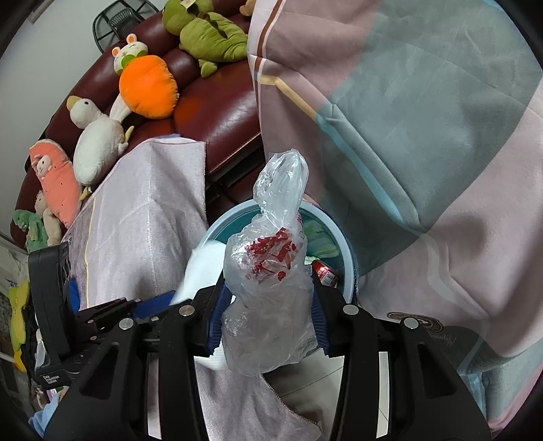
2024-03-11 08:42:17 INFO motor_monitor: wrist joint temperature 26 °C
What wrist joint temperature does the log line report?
26 °C

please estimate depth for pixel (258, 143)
Approx. 54.8 centimeters.

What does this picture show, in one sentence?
A black gripper holds a crumpled clear plastic bag with red markings above a round bin, with plush toys on a dark red sofa and draped fabric around it.

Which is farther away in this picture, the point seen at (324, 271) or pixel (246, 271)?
The point seen at (324, 271).

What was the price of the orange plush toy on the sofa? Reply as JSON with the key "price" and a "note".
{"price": null, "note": "The photo does not show what the toy cost, so I can't tell."}

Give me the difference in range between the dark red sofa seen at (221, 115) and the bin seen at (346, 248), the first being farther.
Approx. 26.9 centimeters.

